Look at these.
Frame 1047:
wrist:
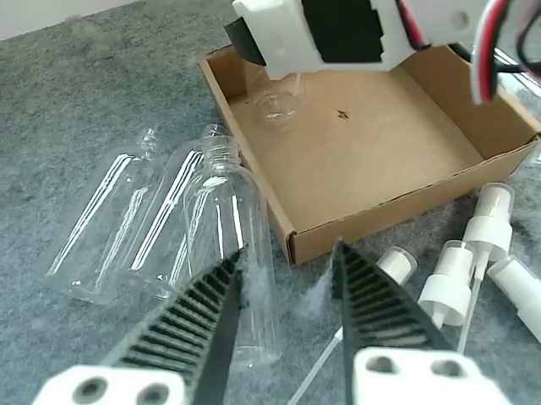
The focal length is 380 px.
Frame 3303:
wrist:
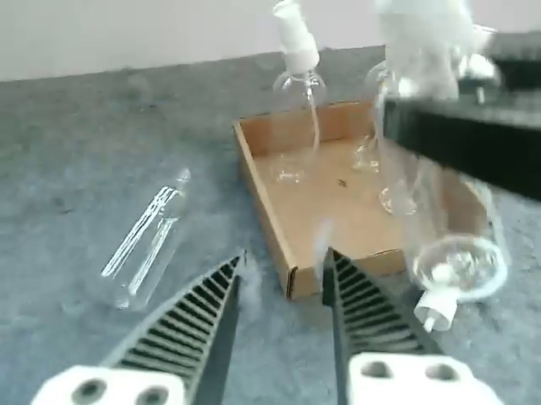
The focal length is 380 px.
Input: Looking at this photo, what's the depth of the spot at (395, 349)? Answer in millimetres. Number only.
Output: 84
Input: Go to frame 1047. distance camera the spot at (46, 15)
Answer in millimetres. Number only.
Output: 363
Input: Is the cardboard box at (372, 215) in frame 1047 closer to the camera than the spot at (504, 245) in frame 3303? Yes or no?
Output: yes
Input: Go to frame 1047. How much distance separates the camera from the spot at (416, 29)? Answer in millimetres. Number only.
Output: 133
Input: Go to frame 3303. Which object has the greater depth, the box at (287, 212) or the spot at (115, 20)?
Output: spot at (115, 20)
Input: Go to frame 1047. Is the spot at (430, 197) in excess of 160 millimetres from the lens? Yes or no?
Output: yes
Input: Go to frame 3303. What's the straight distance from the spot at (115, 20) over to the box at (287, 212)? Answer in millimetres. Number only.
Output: 284
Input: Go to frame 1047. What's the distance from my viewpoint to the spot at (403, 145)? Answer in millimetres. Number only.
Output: 258
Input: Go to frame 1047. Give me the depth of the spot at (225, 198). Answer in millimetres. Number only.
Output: 185
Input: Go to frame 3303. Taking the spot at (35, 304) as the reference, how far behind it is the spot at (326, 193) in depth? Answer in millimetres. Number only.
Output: 68
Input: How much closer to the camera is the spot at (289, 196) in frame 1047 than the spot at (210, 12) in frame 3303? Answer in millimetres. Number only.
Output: 177
